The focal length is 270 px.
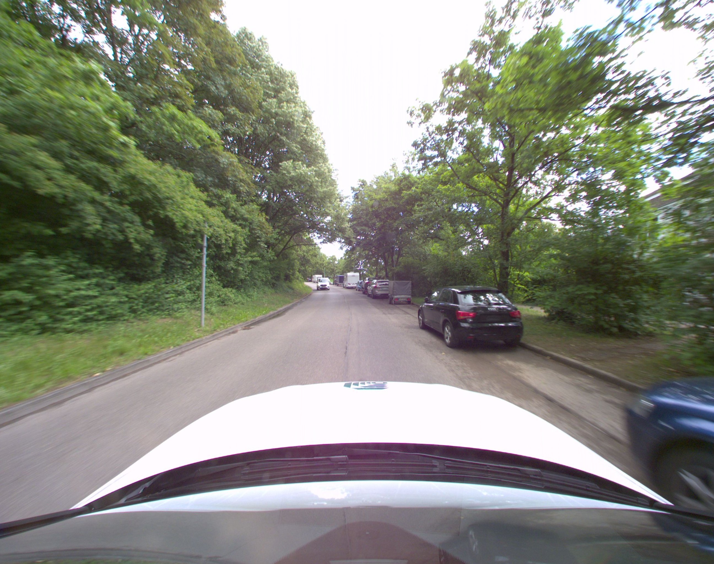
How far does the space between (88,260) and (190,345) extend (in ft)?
10.3

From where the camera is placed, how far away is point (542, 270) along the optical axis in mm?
8073

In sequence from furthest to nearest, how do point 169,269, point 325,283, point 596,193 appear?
point 325,283 > point 169,269 > point 596,193

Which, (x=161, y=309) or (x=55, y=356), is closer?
(x=55, y=356)

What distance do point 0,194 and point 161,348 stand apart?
3.70 m

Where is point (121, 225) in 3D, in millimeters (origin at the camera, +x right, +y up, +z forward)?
(-5274, 1177, 5848)

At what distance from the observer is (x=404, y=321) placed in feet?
33.0

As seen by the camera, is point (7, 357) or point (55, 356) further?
point (55, 356)

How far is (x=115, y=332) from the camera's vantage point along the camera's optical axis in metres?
5.68

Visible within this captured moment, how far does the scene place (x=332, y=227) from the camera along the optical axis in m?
21.1

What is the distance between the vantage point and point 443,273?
47.5ft

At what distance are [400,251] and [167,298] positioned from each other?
924 inches

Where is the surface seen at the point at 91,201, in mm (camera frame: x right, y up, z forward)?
(-4868, 1402, 4814)

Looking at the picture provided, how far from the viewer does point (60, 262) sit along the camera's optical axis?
498 centimetres

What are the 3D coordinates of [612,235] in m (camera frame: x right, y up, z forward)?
(5.90, 1.04, 6.28)

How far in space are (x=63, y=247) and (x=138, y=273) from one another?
2056mm

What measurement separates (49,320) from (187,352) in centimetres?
225

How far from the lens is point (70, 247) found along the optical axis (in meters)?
5.68

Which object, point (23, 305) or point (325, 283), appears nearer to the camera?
point (23, 305)

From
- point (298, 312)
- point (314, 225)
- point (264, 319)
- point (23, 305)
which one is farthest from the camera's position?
point (314, 225)

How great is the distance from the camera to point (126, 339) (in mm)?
5467

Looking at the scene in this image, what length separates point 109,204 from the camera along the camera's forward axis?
16.9ft

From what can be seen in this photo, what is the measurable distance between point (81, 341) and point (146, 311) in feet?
7.66
